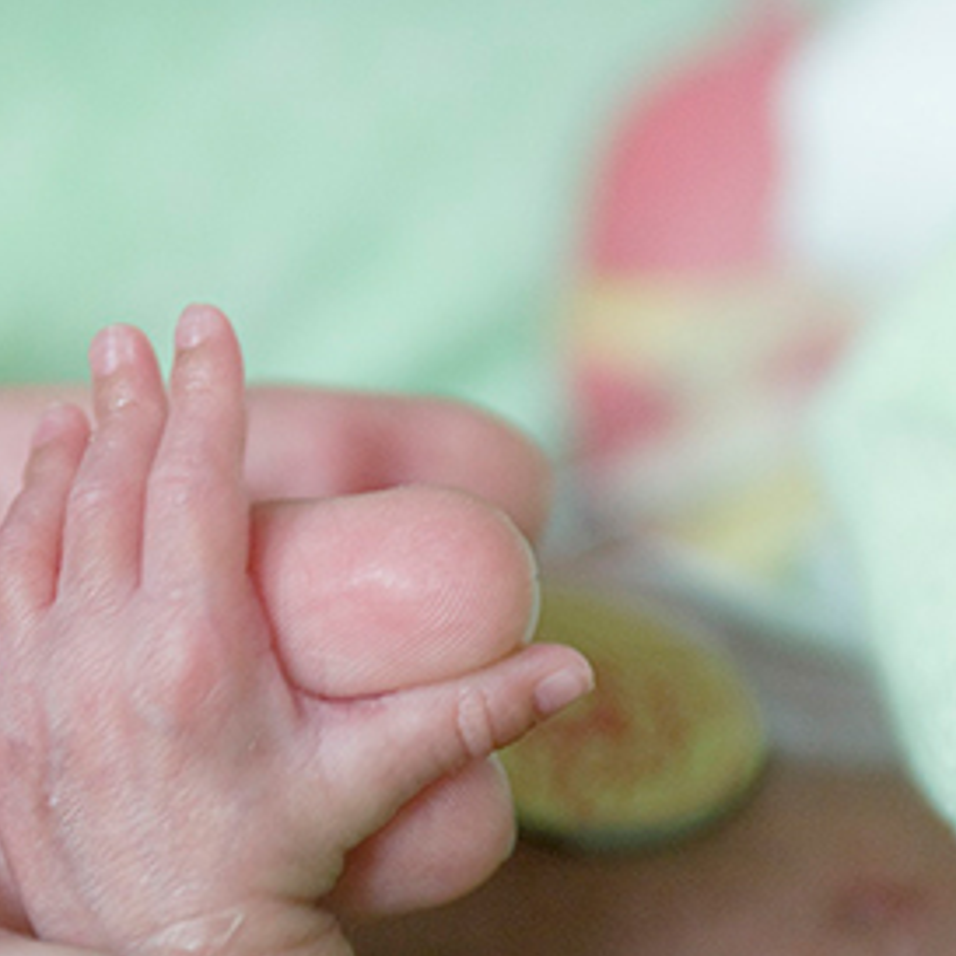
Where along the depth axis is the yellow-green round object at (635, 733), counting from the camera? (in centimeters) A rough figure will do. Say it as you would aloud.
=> Twenty-one centimetres
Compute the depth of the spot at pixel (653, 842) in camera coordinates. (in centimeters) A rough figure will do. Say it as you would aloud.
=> Twenty-one centimetres
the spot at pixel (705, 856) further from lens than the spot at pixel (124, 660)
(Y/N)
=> Y
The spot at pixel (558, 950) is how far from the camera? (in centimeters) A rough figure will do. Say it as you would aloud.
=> Twenty centimetres
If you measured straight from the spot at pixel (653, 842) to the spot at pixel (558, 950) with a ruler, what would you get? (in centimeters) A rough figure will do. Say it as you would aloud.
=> Two centimetres
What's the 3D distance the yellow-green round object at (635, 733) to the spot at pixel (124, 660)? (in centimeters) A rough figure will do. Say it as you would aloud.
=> Five centimetres
